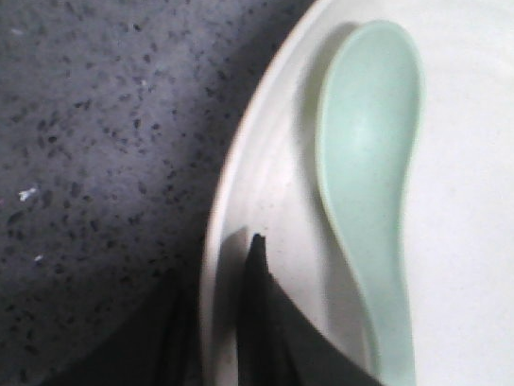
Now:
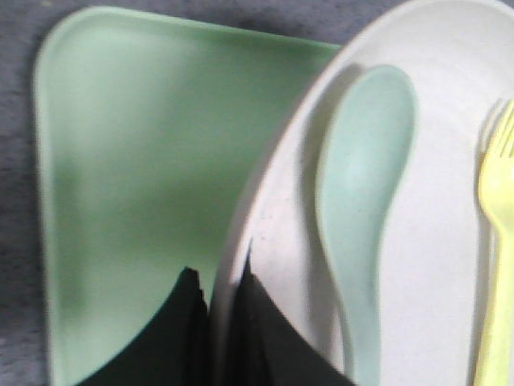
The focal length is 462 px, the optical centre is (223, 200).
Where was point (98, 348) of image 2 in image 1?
out of view
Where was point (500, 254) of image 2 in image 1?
out of view
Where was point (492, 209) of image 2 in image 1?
out of view
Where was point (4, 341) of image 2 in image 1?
out of view
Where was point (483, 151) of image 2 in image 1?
out of view
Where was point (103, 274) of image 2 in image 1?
out of view
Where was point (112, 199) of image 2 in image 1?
out of view
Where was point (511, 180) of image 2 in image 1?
out of view
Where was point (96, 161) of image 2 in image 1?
out of view
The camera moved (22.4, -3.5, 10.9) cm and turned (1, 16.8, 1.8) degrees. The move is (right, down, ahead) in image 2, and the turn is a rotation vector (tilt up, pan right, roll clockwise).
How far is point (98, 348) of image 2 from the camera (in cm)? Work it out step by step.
In image 1: out of view, so can't triangulate
Depth ≈ 19.2 cm
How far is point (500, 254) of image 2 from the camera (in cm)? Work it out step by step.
In image 1: out of view, so can't triangulate
Depth ≈ 22.7 cm
